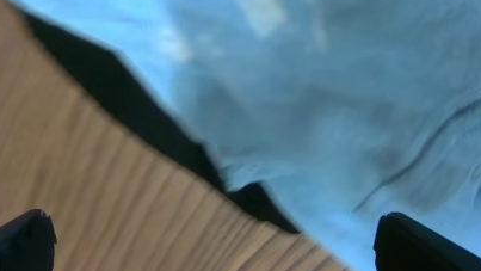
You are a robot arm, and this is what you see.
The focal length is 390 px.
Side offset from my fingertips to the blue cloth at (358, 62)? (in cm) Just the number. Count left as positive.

-5.3

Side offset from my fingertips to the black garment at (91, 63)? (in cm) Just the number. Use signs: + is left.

6.0

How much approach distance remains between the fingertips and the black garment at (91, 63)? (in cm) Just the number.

10.5

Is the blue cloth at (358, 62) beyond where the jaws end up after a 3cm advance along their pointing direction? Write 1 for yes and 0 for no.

1

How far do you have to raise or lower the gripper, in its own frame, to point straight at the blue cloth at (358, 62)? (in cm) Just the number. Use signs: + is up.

2.2

